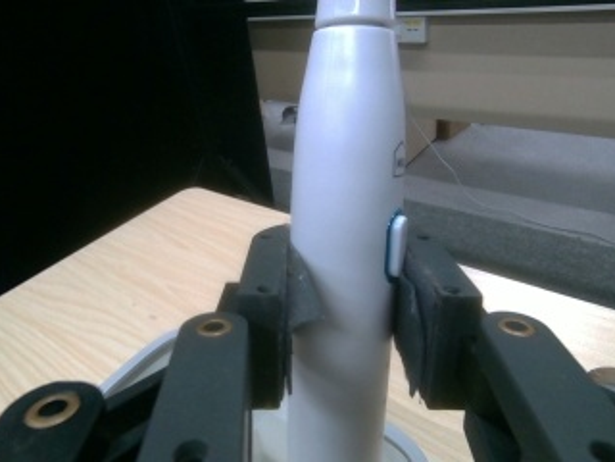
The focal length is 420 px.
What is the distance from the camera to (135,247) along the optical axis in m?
0.492

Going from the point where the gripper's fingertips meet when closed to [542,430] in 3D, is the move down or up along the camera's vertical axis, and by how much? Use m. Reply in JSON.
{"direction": "down", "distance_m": 0.017}

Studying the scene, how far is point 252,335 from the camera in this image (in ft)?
0.239

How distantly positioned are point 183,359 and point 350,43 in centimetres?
6.7

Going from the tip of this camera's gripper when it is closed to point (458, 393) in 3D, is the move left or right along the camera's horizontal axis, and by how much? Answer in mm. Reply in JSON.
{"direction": "right", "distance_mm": 21}

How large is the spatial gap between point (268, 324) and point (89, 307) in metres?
0.406

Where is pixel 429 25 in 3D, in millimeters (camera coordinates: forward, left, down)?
(1285, -375, -630)

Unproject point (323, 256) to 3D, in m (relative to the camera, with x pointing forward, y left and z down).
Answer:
(0.092, -0.004, 0.006)

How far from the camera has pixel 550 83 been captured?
120.4 centimetres

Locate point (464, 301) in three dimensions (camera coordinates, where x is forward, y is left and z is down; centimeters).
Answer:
(7.3, -2.7, 1.2)

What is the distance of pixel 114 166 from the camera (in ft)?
3.274

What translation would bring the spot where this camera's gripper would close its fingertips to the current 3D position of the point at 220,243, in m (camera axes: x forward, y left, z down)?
(0.367, 0.108, 0.008)

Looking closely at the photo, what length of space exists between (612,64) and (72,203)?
139.9 cm

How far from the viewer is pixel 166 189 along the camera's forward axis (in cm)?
114.0

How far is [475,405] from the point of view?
2.83 inches

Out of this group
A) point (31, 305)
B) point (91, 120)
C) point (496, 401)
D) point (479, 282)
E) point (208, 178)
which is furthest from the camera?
point (208, 178)

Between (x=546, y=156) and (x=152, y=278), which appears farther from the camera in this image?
(x=546, y=156)

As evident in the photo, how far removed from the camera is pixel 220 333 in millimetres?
68

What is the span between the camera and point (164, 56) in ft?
3.392

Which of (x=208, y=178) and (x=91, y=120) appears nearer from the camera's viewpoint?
(x=91, y=120)

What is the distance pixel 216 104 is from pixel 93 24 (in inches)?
15.10

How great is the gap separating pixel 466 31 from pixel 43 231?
125.0 cm

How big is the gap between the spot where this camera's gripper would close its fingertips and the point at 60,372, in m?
0.341

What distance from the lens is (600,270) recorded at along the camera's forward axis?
1265mm

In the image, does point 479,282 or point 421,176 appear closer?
point 479,282

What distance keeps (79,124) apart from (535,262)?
1363 millimetres

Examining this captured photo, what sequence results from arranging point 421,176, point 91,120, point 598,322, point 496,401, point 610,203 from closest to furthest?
point 496,401
point 598,322
point 91,120
point 610,203
point 421,176
